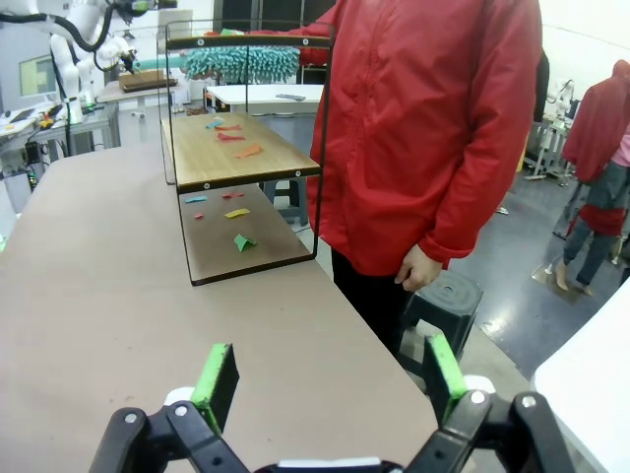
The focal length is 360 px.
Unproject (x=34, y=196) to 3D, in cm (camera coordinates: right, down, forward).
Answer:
(-74.6, -13.3, 72.2)

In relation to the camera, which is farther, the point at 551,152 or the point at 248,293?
the point at 551,152

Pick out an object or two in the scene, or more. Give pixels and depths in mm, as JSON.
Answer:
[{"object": "dark stool", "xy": [448, 297], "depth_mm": 1171}, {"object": "shelf", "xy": [241, 159], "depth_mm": 507}]

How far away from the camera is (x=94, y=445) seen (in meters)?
0.27

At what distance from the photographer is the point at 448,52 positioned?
0.46m

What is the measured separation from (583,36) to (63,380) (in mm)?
5846

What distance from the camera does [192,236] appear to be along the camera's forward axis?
62.0 cm

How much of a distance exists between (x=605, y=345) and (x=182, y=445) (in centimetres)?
62.7

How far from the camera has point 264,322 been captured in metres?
0.46

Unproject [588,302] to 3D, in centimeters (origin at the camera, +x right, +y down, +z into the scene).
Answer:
(165.4, 33.5, 168.8)

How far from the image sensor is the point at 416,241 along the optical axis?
636mm

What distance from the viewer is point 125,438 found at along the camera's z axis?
0.250 ft

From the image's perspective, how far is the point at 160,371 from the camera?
37.1 cm

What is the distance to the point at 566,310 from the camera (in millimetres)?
1617

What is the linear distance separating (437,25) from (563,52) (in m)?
5.21

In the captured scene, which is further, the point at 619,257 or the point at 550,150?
the point at 550,150

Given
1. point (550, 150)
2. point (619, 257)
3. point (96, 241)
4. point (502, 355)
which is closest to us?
point (96, 241)

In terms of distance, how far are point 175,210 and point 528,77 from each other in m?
0.69
